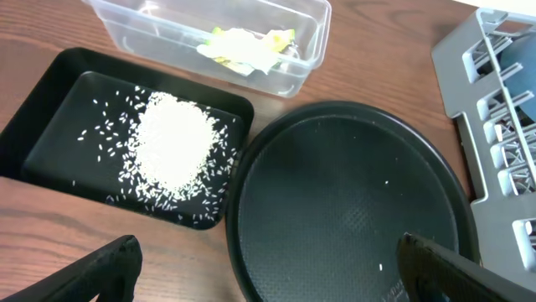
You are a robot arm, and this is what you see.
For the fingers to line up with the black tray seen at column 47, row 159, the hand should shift 28.8 centimetres left.
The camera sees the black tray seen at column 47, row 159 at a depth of 34.5 centimetres.
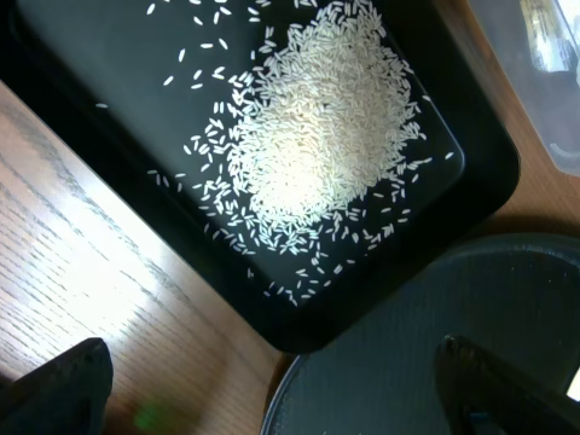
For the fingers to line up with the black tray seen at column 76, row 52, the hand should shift 11.1 centimetres left.
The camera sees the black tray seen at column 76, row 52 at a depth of 21.7 centimetres.
